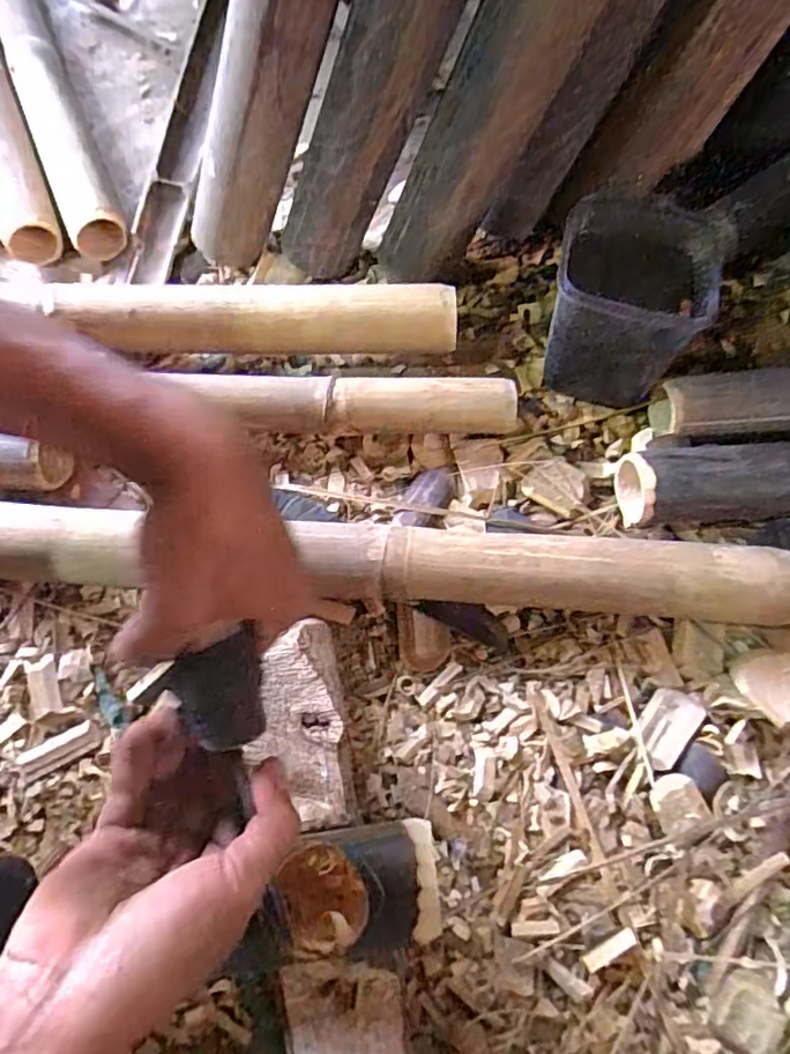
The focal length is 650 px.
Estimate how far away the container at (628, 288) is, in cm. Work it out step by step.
Edge pixels: (659, 196), (604, 406)
Actual size ~ 18.1 cm
Apparent size = sqrt((659 - 604)**2 + (406 - 196)**2) = 217 px
Distance from the camera = focal length * actual size / apparent size = 650 * 18.1 / 217 = 54.2 cm
